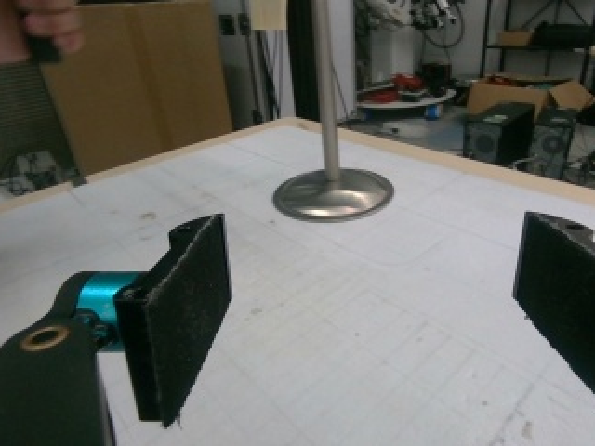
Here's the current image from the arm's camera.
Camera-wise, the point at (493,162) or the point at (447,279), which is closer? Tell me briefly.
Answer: The point at (447,279) is closer.
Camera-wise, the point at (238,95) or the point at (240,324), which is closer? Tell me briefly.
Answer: The point at (240,324) is closer.
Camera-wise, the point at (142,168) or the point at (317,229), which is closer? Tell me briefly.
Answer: The point at (317,229) is closer.
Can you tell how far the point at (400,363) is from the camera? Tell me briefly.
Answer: Looks like 10.3 inches.
